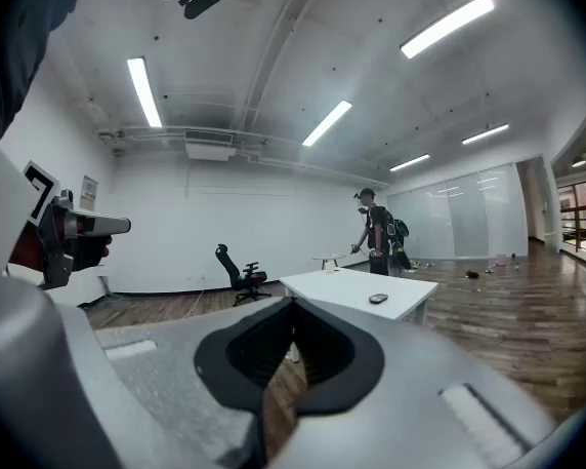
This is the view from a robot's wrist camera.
Measure how far the mouse at column 378, row 297 and the distant table at column 350, row 285 are from each other.

It's about 0.24m.

what depth is the distant table at column 350, row 285 at

About 0.80m.

Which sits in front relative to the camera, the spot at pixel column 350, row 121 or the mouse at column 378, row 297?

The mouse at column 378, row 297, by the look of it.

